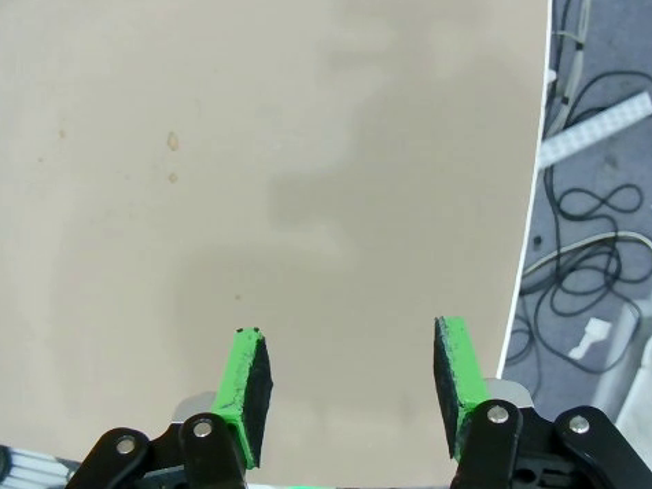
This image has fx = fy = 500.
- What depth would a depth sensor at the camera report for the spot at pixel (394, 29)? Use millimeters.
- 260 mm
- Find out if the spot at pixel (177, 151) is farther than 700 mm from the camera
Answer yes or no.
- no
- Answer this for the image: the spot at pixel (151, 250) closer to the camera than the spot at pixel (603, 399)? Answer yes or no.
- yes
